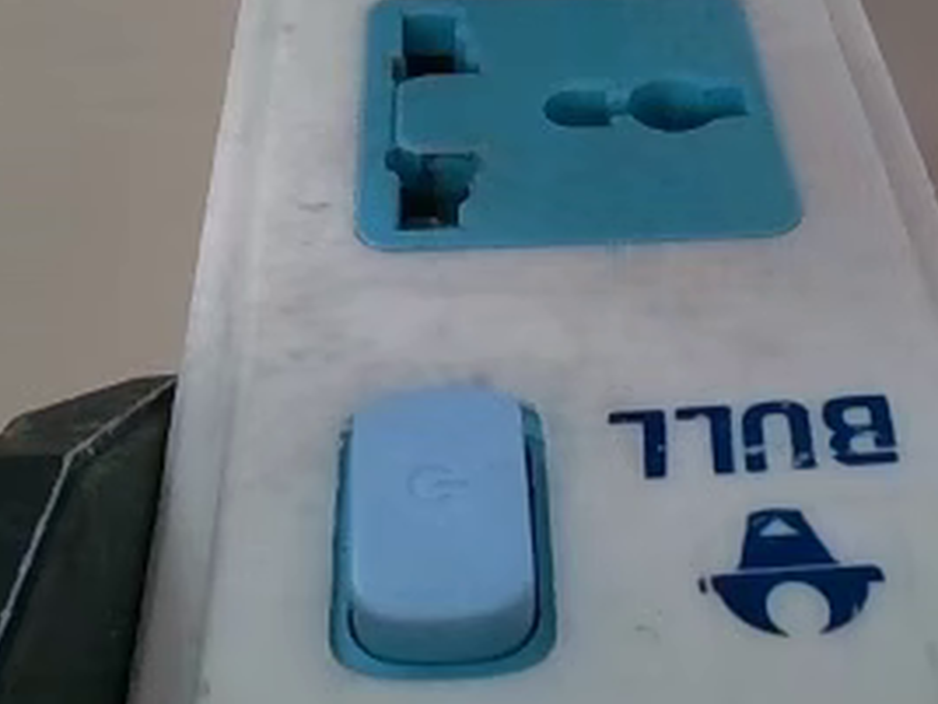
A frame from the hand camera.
[request] Report the depth value at the power strip. Report lengths in centimeters. Reply in plain English.
[reply] Estimated at 7.4 centimeters.
[request] distance camera the blue switch
Report lengths in centimeters. Reply in plain English.
[reply] Roughly 7.4 centimeters.
[request] Could you work out the distance between the blue switch at 442,590 and the power strip at 621,653? Report lengths in centimeters. Reply in plain English.
[reply] 1.0 centimeters or so.
[request] 2.1 centimeters of clearance, enough for the blue switch? Yes or no?
[reply] yes
